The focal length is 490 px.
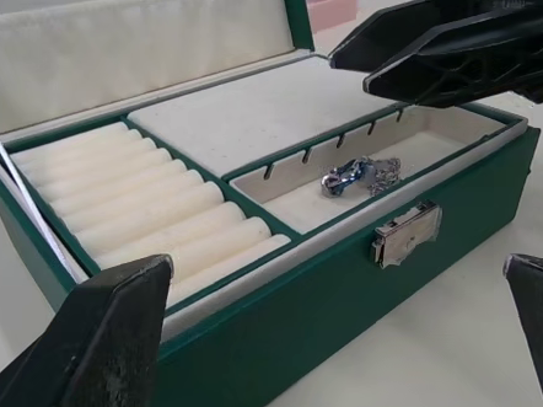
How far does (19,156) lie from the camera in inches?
9.31

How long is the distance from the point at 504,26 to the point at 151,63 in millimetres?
211

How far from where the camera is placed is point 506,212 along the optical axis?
0.828 ft

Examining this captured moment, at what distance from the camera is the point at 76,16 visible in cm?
27.8

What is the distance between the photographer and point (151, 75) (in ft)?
1.01

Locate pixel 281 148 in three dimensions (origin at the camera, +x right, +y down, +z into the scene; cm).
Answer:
(0.5, -2.6, 22.8)

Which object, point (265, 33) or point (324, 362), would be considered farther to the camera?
point (265, 33)

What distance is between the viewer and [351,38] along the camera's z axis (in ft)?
0.68

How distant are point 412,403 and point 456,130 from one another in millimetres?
157

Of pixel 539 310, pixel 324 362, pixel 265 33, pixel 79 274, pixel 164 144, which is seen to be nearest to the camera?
pixel 539 310

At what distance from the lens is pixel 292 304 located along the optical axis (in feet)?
0.53

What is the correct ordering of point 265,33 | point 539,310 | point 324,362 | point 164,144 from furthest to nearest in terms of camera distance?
point 265,33 → point 164,144 → point 324,362 → point 539,310

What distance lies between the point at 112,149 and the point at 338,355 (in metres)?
0.14

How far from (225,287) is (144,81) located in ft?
0.65

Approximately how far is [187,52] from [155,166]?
0.415ft

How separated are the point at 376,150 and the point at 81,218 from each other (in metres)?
0.15

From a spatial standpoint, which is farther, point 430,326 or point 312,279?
point 430,326

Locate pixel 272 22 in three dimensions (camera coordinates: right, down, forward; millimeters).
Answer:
(1, -127, 348)

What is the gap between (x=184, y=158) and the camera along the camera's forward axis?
0.738 feet

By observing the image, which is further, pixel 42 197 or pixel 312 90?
pixel 312 90

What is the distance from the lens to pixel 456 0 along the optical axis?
203mm

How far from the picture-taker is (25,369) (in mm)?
61

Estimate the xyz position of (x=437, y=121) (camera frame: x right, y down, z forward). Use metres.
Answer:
(0.096, -0.047, 0.275)
